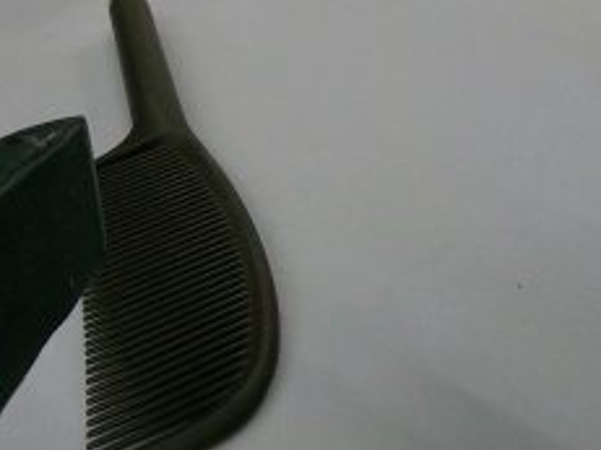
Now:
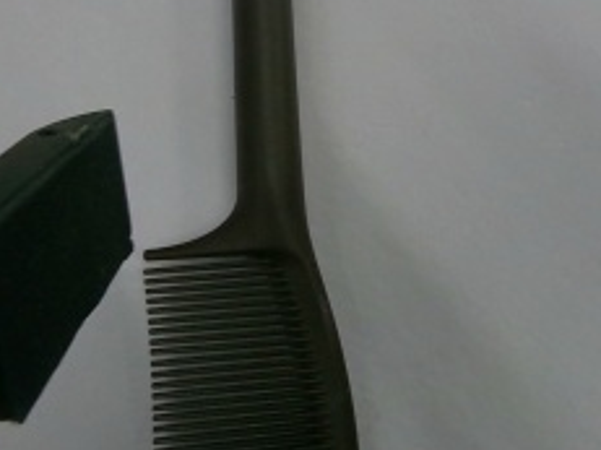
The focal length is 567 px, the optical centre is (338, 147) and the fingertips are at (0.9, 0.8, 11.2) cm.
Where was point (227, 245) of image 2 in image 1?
[130, 146]
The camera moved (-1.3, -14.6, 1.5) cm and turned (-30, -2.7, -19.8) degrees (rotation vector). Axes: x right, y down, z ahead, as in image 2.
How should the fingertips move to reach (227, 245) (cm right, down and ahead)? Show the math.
Match in image 1: (130, 146)
Lens distortion: small
Corrected for the turn = (130, 146) rotated by (30, 2.7, 19.8) degrees = (196, -258)
Disparity in y = -258 - 245 = -503 px
Pixels from centre = -258 - 147 = -405 px
Depth = (focal length · move down - pixels from centre · move ahead) / disparity = (567 · (-14.6) - (-405) · 1.5) / (-503) = (-8278.2 - (-607.5)) / (-503) = -7670.7 / (-503) = 15.2 cm
Right of the camera = (x - centre x) · depth / focal length = (227 - 338) · 15.2 / 567 = -3.0 cm
Down from the camera = (y - centre y) · depth / focal length = (245 - 147) · 15.2 / 567 = 2.6 cm
From the fingertips = (right, down, depth) - fingertips = (-3.0, 2.6, 15.2) - (0.9, 0.8, 11.2) = (-3.9, 1.8, 4.0) cm
Between the fingers? no
